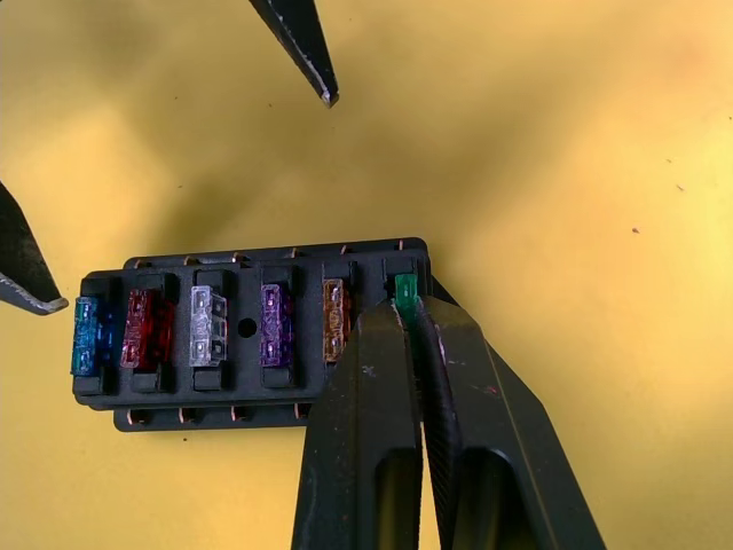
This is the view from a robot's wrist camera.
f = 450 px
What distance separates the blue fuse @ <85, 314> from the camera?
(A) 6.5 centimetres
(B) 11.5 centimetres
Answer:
(B)
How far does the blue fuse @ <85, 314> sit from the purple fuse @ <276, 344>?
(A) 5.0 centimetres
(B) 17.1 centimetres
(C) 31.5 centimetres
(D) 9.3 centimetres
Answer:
(A)
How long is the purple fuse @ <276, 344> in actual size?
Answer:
2.0 centimetres
